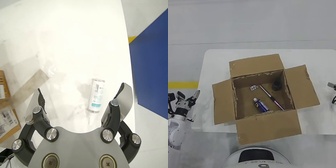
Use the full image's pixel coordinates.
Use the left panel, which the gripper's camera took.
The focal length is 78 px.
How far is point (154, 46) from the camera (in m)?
0.424
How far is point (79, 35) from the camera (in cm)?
24.3
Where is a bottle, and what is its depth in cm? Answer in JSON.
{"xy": [96, 96], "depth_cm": 20.8}
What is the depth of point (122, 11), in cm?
22.3
